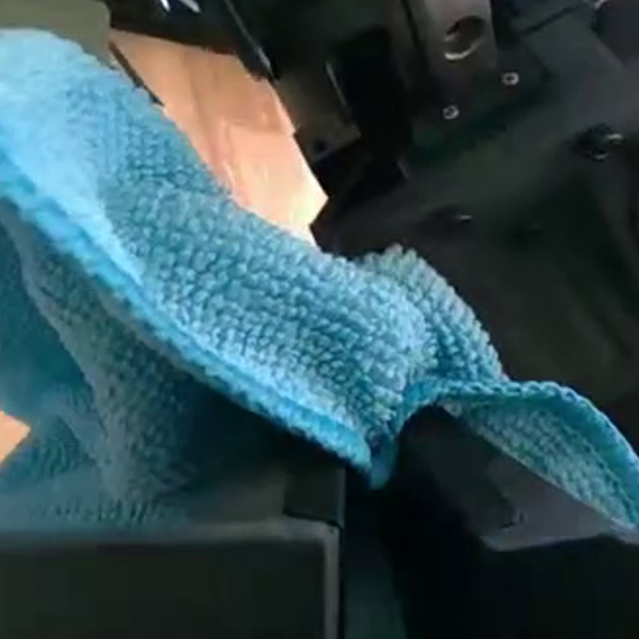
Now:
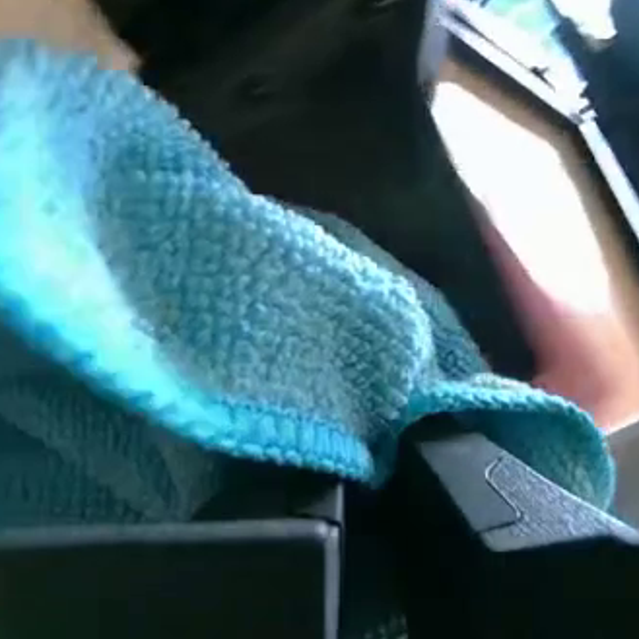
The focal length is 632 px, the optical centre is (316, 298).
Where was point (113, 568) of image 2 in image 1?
on the gripper
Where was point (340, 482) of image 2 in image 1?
on the gripper
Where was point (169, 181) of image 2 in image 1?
moved
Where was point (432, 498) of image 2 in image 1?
on the gripper
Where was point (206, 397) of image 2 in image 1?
moved
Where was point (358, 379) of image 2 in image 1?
moved
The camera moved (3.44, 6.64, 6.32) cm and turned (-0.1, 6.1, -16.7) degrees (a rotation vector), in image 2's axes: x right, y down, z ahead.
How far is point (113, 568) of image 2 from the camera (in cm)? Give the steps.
Same point in image 1: it moves with the camera, so can't triangulate
Depth ≈ 3.5 cm
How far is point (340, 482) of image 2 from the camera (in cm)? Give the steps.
Same point in image 1: it moves with the camera, so can't triangulate
Depth ≈ 7.2 cm
